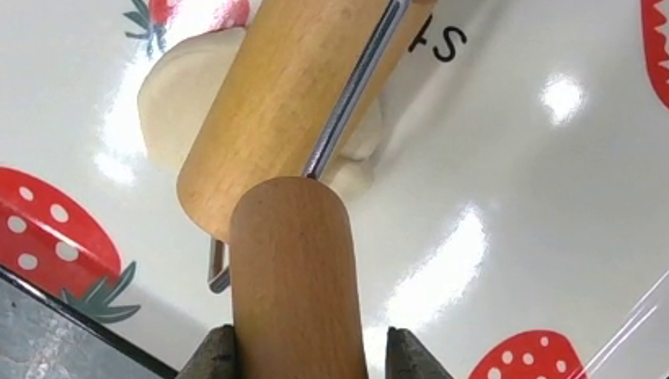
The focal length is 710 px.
Where along the depth axis is point x=237, y=340, counting from the camera? A rough figure will do. Write numbers in words. one hundred thirty-two millimetres
Of point x=361, y=178 and point x=221, y=343, which has the smaller depth? point x=221, y=343
If you measured from the camera, would point x=80, y=307 or point x=558, y=8 be closer? point x=558, y=8
Which has more distance from the camera: point x=229, y=348 or point x=199, y=15? point x=199, y=15
Judging from the image, how far is point x=221, y=343 from point x=229, y=348? A rough figure will do. Write numbers in words. three millimetres
